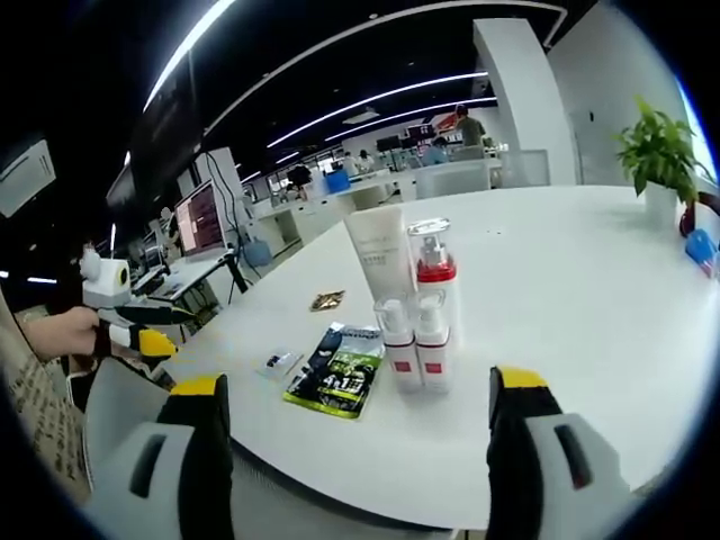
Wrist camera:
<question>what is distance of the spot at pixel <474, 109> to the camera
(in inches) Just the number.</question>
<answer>160.5</answer>
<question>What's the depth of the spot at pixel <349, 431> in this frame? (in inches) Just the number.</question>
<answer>8.1</answer>
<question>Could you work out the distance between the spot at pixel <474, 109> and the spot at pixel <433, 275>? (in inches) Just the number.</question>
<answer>235.2</answer>
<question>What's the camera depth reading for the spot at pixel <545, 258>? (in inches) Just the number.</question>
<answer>14.0</answer>
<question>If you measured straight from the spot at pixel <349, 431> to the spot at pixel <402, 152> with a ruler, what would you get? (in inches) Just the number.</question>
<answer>208.7</answer>
